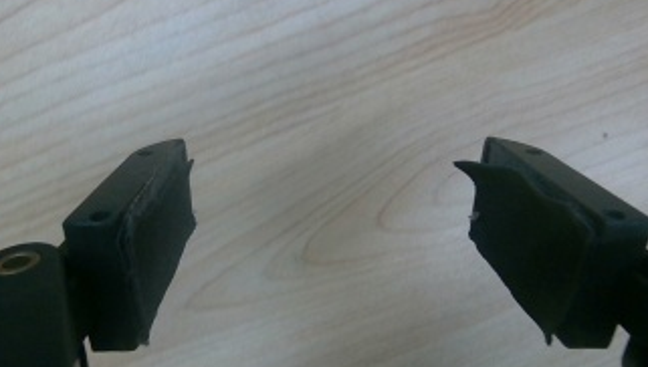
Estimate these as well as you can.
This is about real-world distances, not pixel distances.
> Please compute the straight-line distance between the spot at (110, 226) and the spot at (239, 146).
9.0 centimetres.
> Estimate depth: the spot at (45, 57).
15.8 centimetres.
> Do you think the spot at (180, 194) or the spot at (451, 339) is closer to the camera?
The spot at (180, 194).
> camera to the spot at (537, 124) distance pls
15.9 centimetres.
> Camera distance of the spot at (110, 226)?
7.1 centimetres.
